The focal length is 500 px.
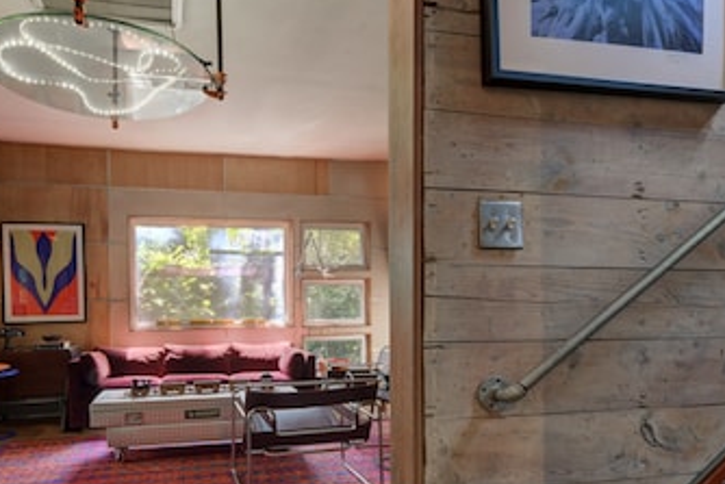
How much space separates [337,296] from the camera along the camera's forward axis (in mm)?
6055

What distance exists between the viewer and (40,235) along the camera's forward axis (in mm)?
4778

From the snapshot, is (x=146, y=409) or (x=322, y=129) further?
(x=322, y=129)

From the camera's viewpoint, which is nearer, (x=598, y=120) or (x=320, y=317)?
(x=598, y=120)

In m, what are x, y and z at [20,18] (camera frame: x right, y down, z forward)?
(-1.35, -0.87, 1.91)

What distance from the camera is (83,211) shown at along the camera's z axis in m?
5.02

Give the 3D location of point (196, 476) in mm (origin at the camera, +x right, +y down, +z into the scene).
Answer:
(-1142, 1606, 3124)

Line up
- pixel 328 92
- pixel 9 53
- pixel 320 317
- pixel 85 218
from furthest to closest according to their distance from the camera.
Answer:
pixel 320 317 → pixel 85 218 → pixel 328 92 → pixel 9 53

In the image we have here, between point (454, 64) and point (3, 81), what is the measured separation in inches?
93.3

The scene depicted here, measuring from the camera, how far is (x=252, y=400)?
2594 millimetres

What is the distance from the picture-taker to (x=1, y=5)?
269 cm

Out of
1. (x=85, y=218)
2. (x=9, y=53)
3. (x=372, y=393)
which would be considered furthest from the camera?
(x=85, y=218)

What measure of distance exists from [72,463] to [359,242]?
3.93 m

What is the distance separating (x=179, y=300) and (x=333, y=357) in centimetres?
193

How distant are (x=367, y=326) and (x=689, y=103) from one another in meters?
4.88

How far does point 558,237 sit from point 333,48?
8.44 ft

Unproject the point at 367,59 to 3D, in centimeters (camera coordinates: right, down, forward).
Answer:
(-2, -121, 371)

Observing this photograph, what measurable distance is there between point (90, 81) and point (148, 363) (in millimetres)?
3074

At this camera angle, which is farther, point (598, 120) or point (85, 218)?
point (85, 218)

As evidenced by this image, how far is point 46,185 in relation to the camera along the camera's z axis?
4911 millimetres

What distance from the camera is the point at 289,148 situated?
5.67 meters

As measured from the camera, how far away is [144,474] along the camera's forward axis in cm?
313

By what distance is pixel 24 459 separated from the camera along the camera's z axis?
3.30 meters
